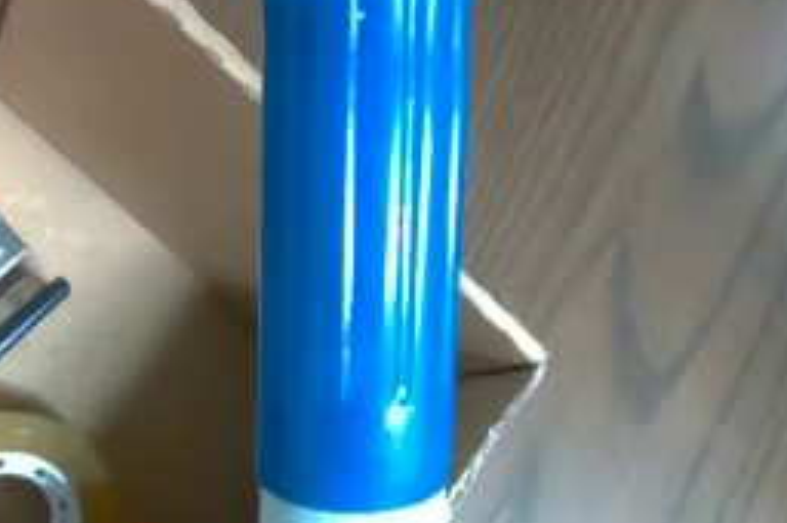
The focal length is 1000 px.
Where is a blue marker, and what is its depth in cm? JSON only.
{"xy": [367, 4], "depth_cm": 6.7}
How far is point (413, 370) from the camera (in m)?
0.074
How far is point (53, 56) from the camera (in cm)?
21.7
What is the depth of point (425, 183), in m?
0.071
